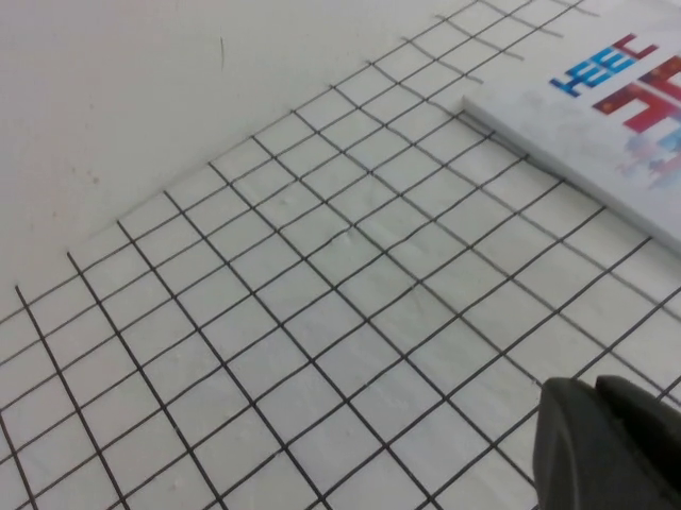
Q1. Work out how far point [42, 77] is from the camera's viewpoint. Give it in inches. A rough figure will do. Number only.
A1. 18

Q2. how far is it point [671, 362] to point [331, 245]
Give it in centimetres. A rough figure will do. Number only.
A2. 25

